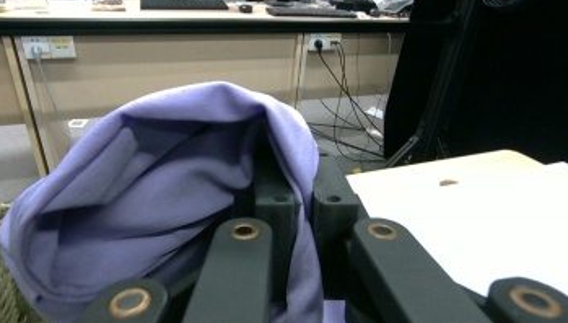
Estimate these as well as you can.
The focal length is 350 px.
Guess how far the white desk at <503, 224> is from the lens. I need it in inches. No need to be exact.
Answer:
Somewhere near 20 inches.
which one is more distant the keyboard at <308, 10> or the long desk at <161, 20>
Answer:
Farther: the keyboard
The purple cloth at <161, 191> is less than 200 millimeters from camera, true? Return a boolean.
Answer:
True
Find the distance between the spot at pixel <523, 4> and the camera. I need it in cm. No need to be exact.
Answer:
Its depth is about 120 centimeters.
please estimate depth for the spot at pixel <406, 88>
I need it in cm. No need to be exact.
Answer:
Its depth is about 158 centimeters.
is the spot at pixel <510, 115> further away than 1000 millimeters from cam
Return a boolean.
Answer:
True
